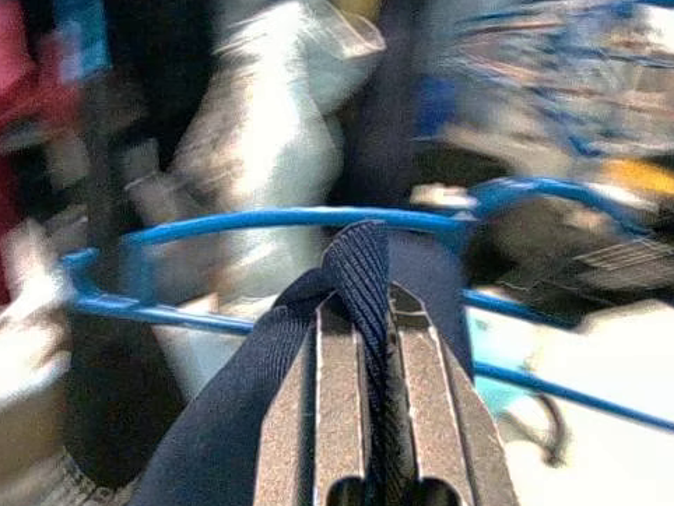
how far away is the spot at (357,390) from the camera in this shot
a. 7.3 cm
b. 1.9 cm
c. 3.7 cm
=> a
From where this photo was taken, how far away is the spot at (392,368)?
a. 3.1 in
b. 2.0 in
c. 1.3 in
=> a
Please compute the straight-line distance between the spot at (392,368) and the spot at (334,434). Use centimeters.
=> 1.5 cm.
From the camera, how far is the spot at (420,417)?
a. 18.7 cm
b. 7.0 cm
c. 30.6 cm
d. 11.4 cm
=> b
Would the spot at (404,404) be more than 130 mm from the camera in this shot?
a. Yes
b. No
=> b
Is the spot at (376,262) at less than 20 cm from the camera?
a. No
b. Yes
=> b
